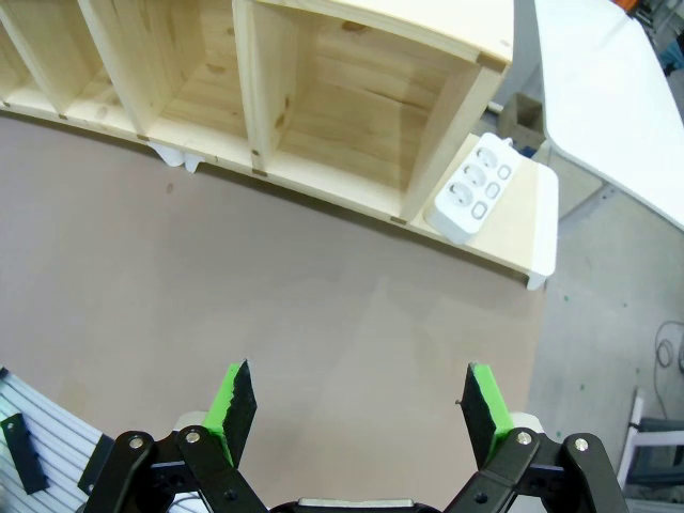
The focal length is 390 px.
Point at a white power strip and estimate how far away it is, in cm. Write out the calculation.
Position in the image: (466, 200)
Endpoints: (453, 172), (497, 201)
Apparent size = √((497 − 453)² + (201 − 172)²) = 53 px
True size ≈ 7.1 cm
Depth = focal length × true size ÷ apparent size = 390 × 7.1 ÷ 53 = 52.2 cm
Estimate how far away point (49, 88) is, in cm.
41.8
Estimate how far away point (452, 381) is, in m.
0.49
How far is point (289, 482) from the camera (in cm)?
42.5
